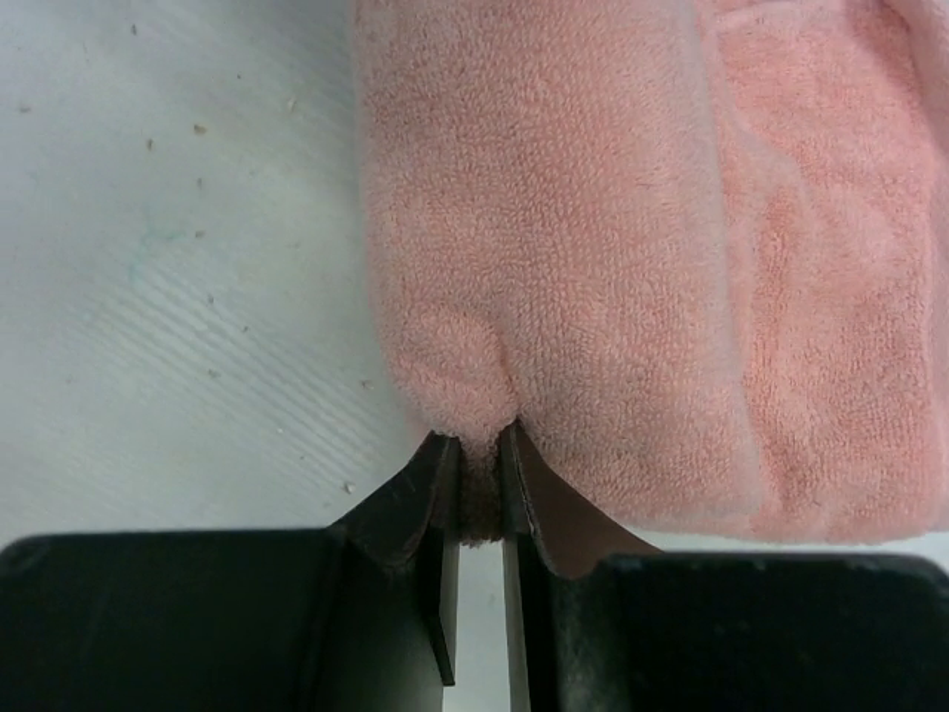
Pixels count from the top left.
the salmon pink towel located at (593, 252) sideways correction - 0.9 inches right
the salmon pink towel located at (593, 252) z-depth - 4.9 inches
